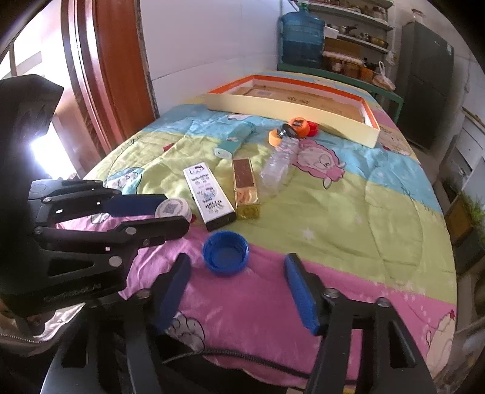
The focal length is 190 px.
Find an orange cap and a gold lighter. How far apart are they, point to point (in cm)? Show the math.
Orange cap: pixel (300, 125), depth ≈ 22.2 cm
Gold lighter: pixel (245, 184), depth ≈ 15.2 cm
Difference in the image plane ≈ 11.8 cm
Depth difference = 22.2 − 15.2 = 7.0 cm
Total distance = √(difference in the image plane² + depth difference²) = √(11.8² + 7.0²) = 13.7 cm
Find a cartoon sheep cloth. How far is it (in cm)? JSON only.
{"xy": [317, 160], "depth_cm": 19.8}
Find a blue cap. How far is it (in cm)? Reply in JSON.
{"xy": [224, 251], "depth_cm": 13.0}
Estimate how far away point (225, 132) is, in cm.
24.7
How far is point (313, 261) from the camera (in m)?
0.122
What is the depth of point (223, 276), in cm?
11.8
